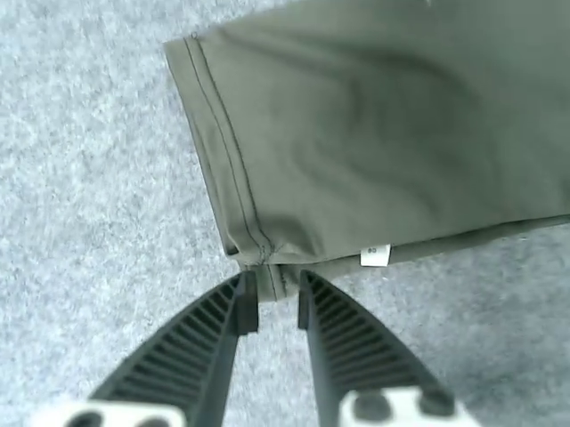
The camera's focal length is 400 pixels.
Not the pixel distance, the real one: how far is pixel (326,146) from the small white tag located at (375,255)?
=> ~70 millimetres
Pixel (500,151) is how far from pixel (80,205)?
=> ~252 millimetres
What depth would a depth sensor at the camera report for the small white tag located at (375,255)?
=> ~233 millimetres
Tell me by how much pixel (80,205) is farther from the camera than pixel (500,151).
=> ~34 millimetres
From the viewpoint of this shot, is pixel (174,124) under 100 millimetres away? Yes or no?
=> no
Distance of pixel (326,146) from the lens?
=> ~232 millimetres
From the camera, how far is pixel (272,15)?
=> ~231 millimetres
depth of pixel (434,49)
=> ~222 millimetres
